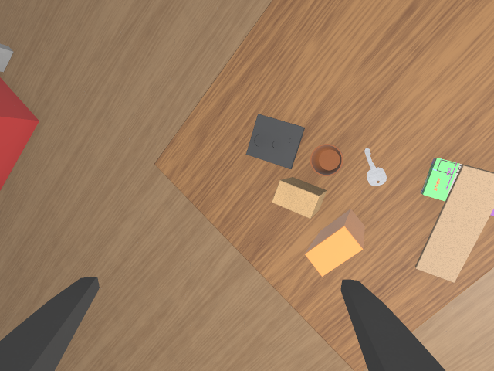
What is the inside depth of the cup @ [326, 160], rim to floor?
38mm

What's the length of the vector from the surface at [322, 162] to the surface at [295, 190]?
94mm

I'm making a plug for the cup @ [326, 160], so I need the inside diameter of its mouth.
43mm

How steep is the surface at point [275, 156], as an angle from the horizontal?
0°

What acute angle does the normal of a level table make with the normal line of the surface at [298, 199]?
0°

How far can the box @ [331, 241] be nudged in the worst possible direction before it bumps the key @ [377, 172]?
47mm

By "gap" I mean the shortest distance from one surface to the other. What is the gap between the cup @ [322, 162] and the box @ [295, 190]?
23mm

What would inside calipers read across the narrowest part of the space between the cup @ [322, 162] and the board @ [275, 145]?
32mm

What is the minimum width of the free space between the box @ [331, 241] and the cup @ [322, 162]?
59mm

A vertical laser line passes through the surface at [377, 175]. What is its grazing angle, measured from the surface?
90°

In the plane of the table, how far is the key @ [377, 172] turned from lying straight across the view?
70°

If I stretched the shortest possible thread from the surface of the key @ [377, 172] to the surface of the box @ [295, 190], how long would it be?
63mm

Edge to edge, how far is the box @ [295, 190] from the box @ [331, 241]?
28mm

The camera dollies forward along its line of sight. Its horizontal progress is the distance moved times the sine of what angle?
21°

